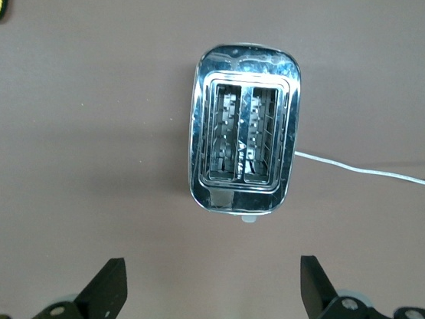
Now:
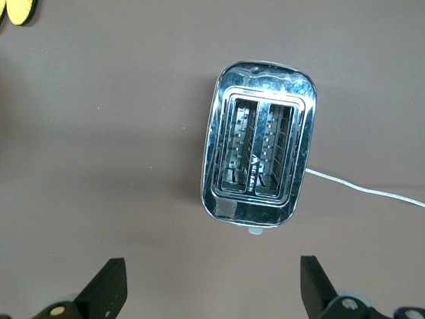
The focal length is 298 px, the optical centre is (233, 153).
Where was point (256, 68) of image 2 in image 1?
[236, 51]
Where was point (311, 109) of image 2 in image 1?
[296, 90]
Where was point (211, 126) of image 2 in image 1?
[194, 115]
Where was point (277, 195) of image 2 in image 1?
[267, 181]
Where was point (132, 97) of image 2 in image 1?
[115, 90]
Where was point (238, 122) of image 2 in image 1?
[225, 109]
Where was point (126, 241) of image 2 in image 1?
[121, 237]
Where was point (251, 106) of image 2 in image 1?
[237, 91]
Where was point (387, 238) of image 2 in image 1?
[385, 217]
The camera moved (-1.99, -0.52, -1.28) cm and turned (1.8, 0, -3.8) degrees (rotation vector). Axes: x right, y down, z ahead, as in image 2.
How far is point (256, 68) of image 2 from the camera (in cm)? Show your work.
In image 1: (236, 51)
Lens distortion: small
Without the rotation = (236, 51) rotated by (-1.8, 0, 3.8) degrees = (242, 62)
Parallax in x = 242 - 256 = -14 px
Pixels from centre = 242 - 233 = 9 px
Depth = (focal length * move right - pixels from centre * move ahead) / parallax = (298 * (-1.99) - 9 * (-1.28)) / (-14) = (-593.02 - (-11.52)) / (-14) = -581.5 / (-14) = 41.5 cm
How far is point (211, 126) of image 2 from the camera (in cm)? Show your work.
In image 1: (194, 115)
Lens distortion: small
Without the rotation = (194, 115) rotated by (-1.8, 0, 3.8) degrees = (196, 122)
Parallax in x = 196 - 211 = -15 px
Pixels from centre = 196 - 233 = -37 px
Depth = (focal length * move right - pixels from centre * move ahead) / parallax = (298 * (-1.99) - (-37) * (-1.28)) / (-15) = (-593.02 - 47.36) / (-15) = -640.38 / (-15) = 42.7 cm
